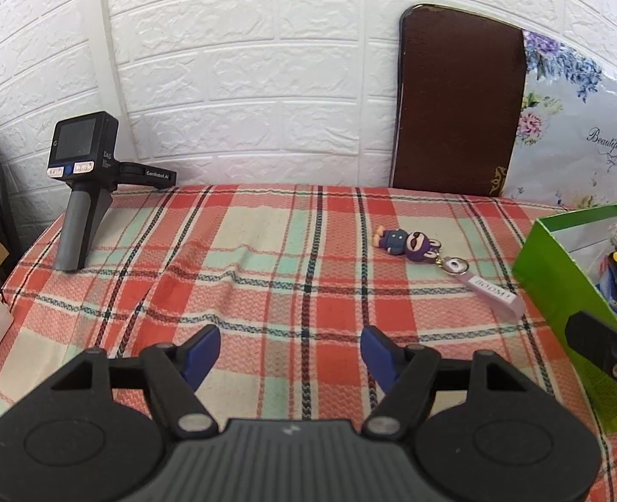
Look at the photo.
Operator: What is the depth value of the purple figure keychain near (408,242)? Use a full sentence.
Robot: The z-distance from the camera to the purple figure keychain near (408,242) is 30.2 cm.
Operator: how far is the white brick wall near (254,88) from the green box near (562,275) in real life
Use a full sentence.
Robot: The straight-line distance between the green box near (562,275) and the white brick wall near (254,88) is 39.4 cm.
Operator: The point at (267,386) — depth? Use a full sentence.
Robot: The point at (267,386) lies at roughly 20.8 cm from the camera.
